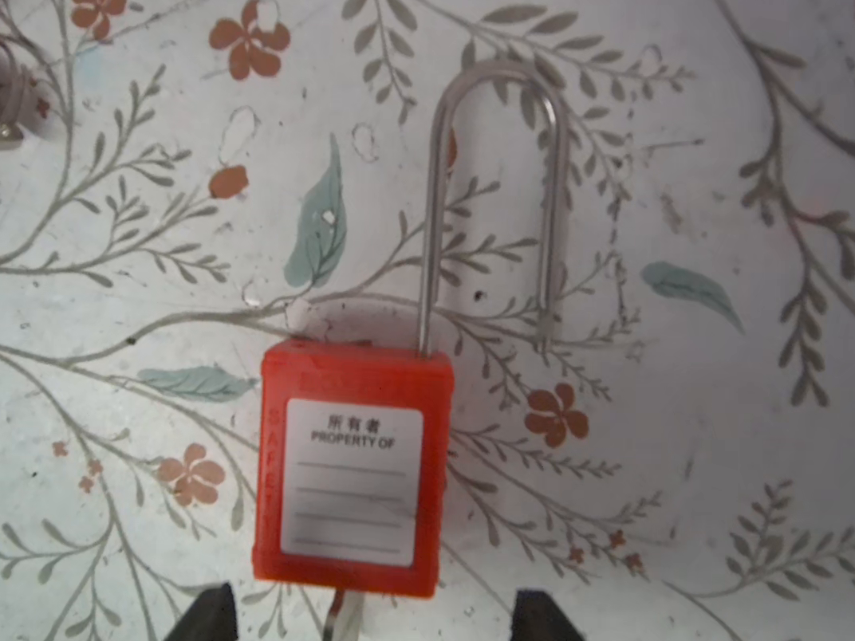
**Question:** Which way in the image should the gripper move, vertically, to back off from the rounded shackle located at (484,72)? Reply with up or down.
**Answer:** down

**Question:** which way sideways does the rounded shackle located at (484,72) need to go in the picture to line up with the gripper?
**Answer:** left

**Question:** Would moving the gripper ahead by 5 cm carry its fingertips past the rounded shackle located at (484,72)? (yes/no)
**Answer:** no

